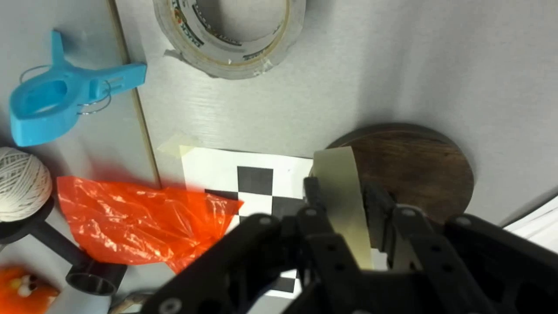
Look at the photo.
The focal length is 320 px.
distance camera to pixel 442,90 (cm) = 28.0
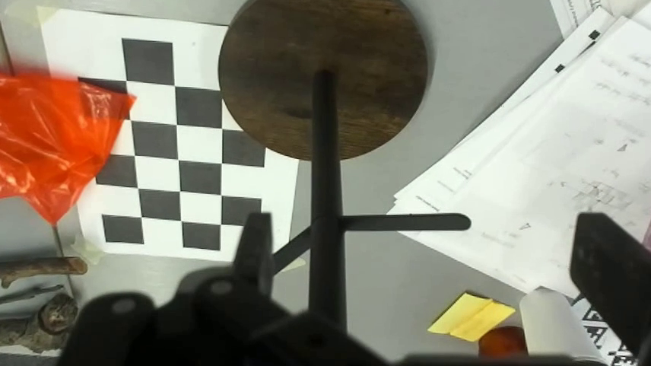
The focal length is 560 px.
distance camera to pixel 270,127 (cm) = 47.3
